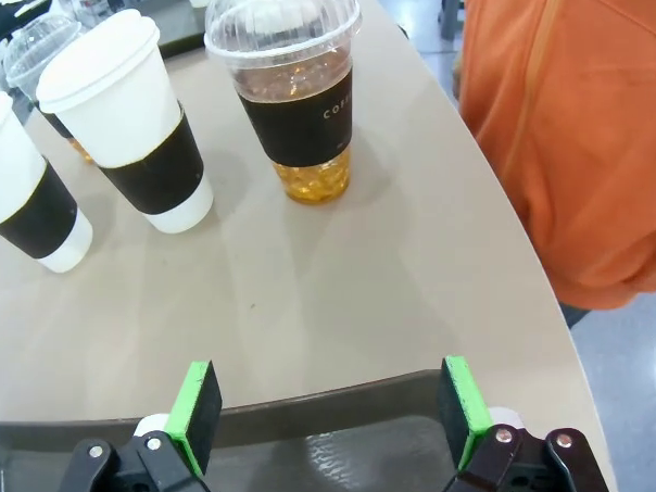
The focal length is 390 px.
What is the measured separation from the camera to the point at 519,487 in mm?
82

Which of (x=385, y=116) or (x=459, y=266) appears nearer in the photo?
(x=459, y=266)

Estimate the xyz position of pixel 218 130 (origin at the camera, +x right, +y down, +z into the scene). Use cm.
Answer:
(-11.1, -11.7, 37.8)

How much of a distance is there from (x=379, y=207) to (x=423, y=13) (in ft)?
8.110

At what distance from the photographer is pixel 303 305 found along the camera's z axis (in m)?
0.264

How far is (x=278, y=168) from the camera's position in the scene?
11.18 inches

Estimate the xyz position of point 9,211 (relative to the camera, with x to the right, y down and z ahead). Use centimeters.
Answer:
(-24.3, -2.9, 22.9)

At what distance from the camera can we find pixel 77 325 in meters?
0.278

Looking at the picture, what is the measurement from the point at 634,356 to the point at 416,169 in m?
1.266

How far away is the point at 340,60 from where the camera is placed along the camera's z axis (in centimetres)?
20.5

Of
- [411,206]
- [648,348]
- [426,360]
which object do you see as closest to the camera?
[426,360]

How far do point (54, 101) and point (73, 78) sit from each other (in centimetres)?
1.8

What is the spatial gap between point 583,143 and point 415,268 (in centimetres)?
17.0

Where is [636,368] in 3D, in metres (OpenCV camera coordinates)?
(1.041, 0.405, 0.987)

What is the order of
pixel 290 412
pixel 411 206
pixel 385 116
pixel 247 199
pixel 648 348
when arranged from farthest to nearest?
pixel 648 348 → pixel 385 116 → pixel 247 199 → pixel 411 206 → pixel 290 412

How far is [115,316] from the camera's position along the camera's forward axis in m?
0.278

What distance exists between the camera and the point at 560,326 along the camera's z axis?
23.1cm

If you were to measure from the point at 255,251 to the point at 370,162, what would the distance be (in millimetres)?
122

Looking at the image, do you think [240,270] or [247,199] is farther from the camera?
[247,199]

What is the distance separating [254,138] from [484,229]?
0.224m

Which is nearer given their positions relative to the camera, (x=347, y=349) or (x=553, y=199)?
(x=347, y=349)

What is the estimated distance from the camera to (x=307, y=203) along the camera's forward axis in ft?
1.011

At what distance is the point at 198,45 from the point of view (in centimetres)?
48.3
